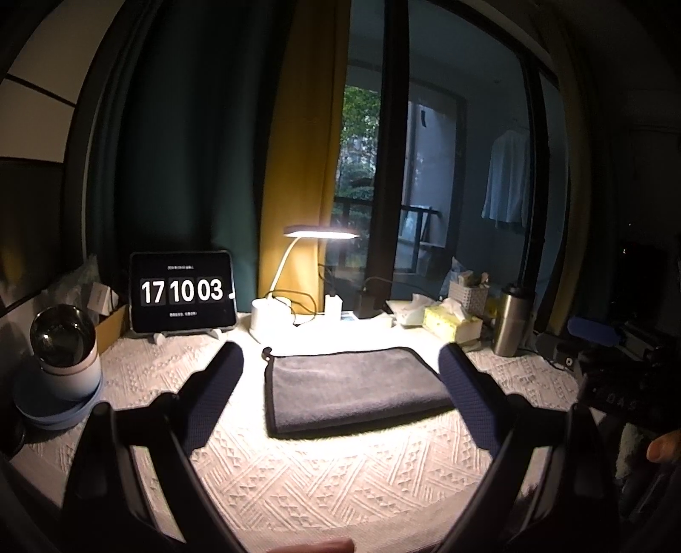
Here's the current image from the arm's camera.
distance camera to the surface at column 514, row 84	104.6 cm.
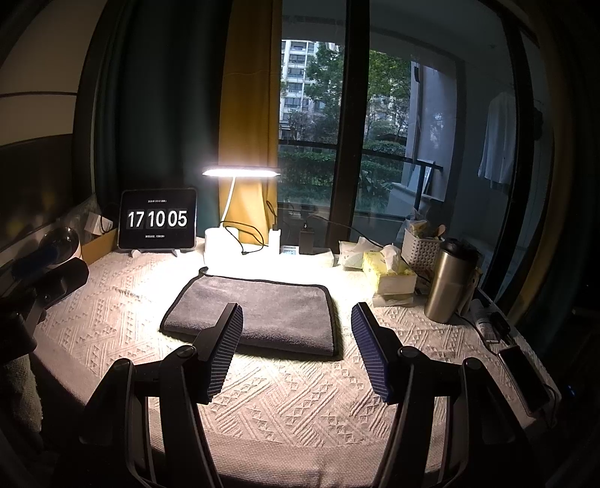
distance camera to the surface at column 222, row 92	47.1 cm.
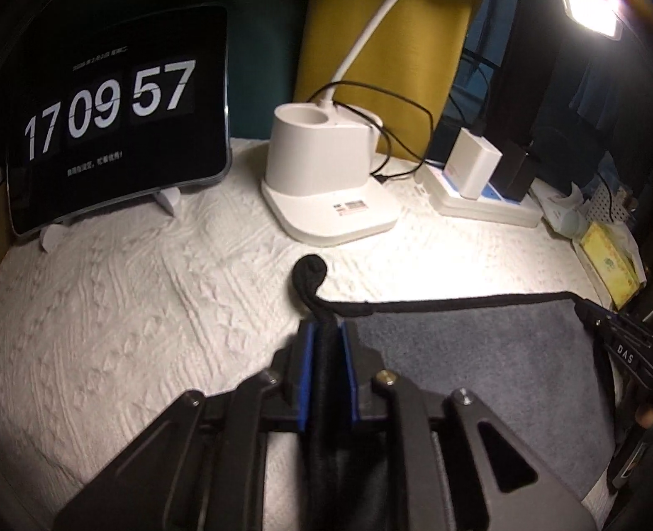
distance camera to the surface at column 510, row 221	24.5 cm.
